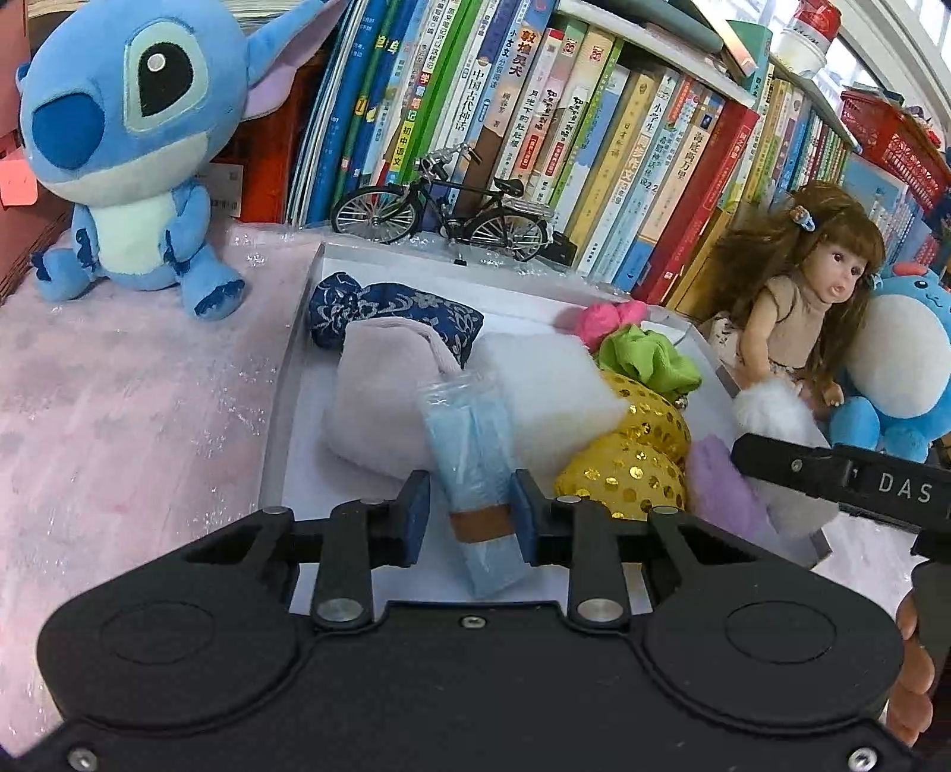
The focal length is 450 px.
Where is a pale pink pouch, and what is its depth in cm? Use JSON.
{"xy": [380, 404], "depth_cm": 16.7}
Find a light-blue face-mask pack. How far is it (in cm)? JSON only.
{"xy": [469, 439], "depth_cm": 15.0}
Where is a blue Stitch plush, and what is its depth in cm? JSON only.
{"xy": [131, 148], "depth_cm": 13.5}
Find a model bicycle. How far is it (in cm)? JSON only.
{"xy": [440, 207], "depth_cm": 34.4}
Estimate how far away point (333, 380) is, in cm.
21.5
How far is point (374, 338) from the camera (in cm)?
17.6
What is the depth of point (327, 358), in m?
0.224
